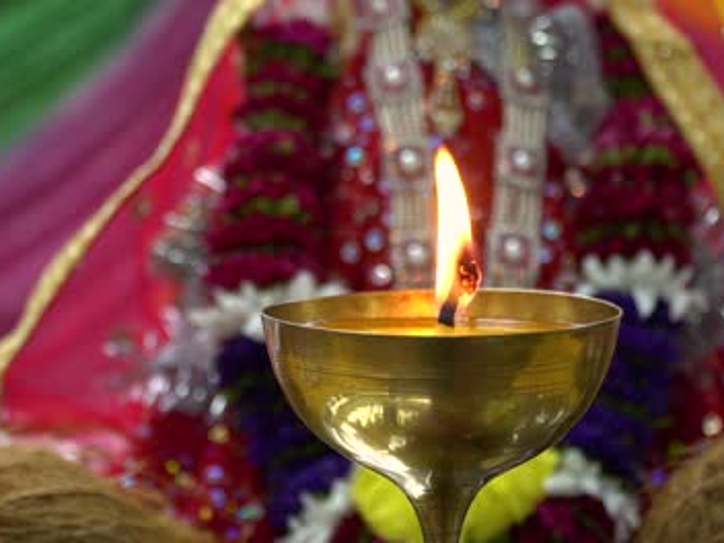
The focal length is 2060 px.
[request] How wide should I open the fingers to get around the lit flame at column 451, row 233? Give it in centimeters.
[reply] 0.6
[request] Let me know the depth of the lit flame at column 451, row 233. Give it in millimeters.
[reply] 376
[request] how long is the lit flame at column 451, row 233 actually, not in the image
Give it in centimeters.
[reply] 2.9
